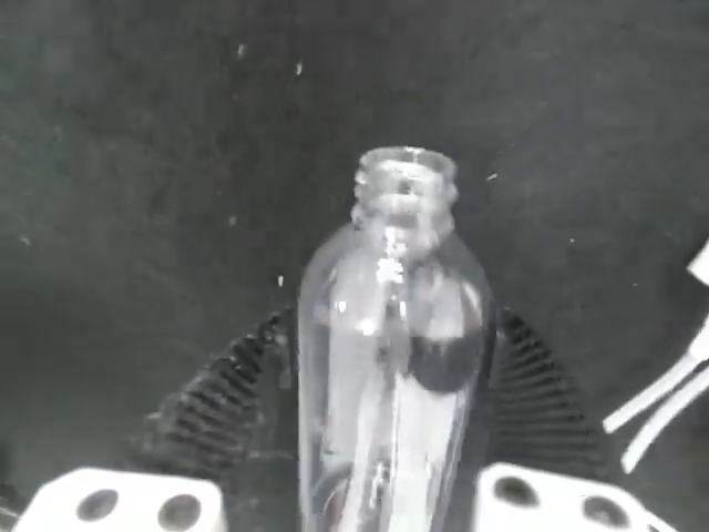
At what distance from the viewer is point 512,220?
0.12 meters

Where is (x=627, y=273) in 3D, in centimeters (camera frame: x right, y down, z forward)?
(6.9, 0.3, 12.4)

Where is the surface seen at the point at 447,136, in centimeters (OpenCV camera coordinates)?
(2.2, -2.7, 11.0)

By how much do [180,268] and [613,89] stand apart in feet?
0.35

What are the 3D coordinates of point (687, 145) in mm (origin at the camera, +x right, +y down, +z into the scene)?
(73, -25, 109)

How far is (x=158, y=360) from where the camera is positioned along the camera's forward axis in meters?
0.14

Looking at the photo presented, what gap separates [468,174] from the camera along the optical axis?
11.4 cm

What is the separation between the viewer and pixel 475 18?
10.0cm

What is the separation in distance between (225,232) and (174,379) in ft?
0.17

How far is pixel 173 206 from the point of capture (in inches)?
4.79

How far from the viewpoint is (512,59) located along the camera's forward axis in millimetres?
102

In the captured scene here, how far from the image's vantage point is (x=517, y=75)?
104 millimetres

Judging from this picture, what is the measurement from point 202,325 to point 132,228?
0.104ft

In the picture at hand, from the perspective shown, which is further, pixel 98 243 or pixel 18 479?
pixel 18 479

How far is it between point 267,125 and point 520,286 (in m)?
0.07

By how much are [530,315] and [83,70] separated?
0.392ft

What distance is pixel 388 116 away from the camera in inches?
4.29

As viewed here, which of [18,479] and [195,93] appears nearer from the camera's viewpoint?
[195,93]

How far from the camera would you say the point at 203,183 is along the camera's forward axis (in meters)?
0.12
